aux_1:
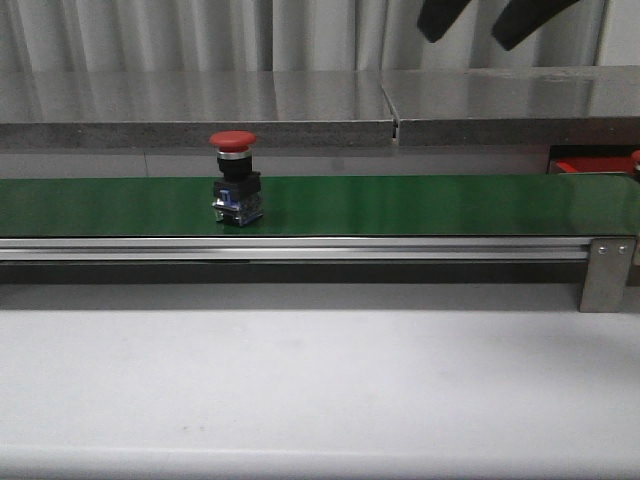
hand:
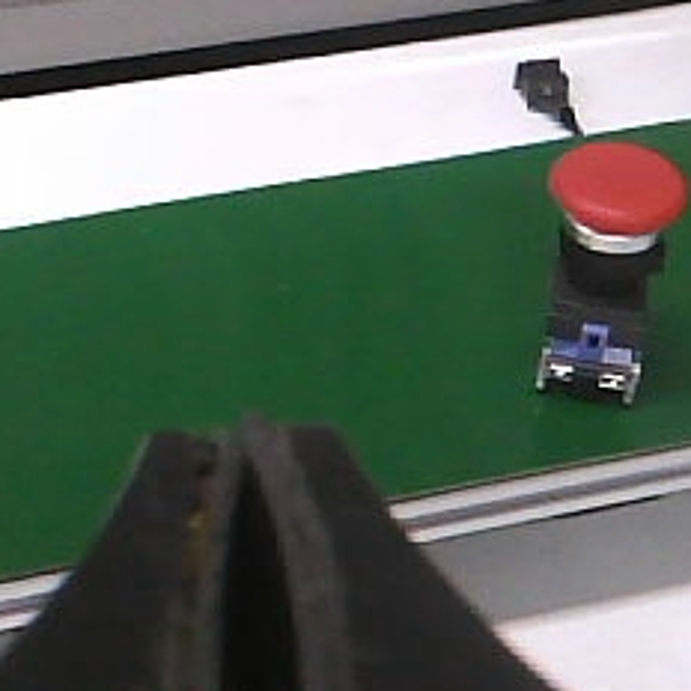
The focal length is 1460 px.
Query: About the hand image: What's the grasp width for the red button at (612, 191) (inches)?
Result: ~1.5 inches
